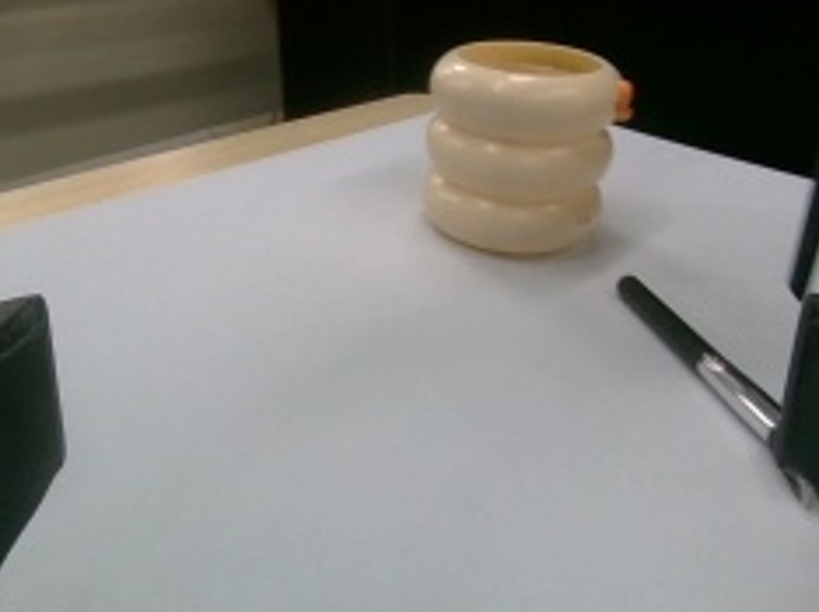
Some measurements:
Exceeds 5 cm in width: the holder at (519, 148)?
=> Yes
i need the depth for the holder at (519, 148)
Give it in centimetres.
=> 38.5 cm
